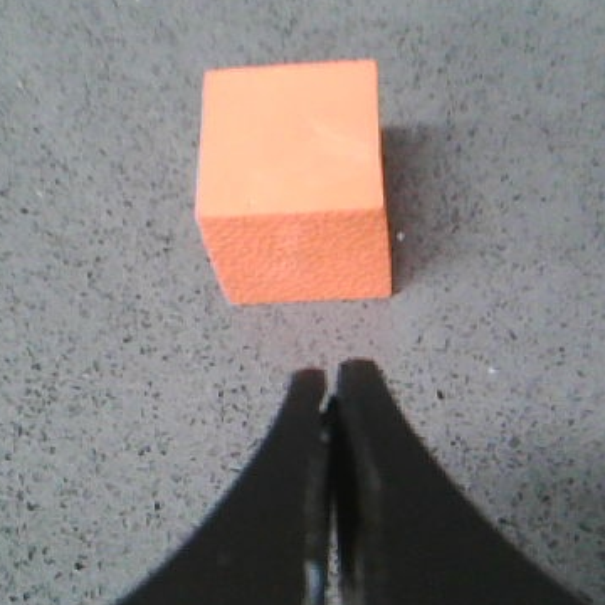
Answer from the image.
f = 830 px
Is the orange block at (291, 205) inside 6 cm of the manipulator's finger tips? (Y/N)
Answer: N
